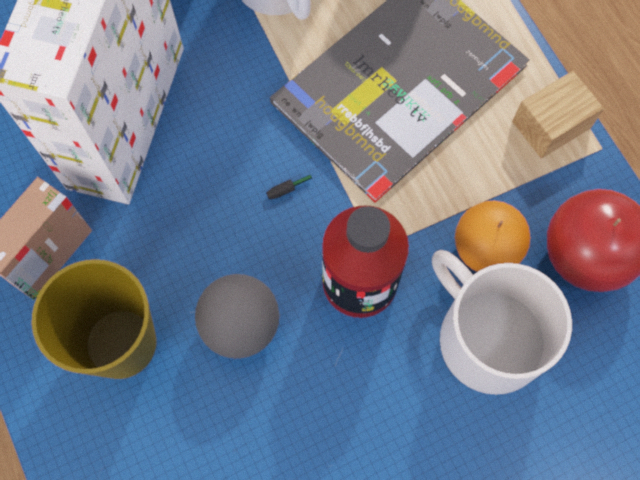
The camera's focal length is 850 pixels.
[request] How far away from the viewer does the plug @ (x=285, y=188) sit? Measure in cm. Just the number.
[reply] 73.7
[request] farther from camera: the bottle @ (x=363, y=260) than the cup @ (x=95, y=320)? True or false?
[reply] False
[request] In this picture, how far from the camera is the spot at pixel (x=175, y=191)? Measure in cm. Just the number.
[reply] 74.7
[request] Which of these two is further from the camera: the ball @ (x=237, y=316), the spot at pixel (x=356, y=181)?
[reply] spot at pixel (x=356, y=181)
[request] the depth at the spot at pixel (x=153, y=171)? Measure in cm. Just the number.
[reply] 75.4
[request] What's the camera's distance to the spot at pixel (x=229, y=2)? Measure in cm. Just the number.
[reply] 80.9
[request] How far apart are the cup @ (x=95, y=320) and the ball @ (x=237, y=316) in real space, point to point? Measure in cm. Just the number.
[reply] 13.5
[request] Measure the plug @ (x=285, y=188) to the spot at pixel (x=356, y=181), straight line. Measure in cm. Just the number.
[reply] 6.3
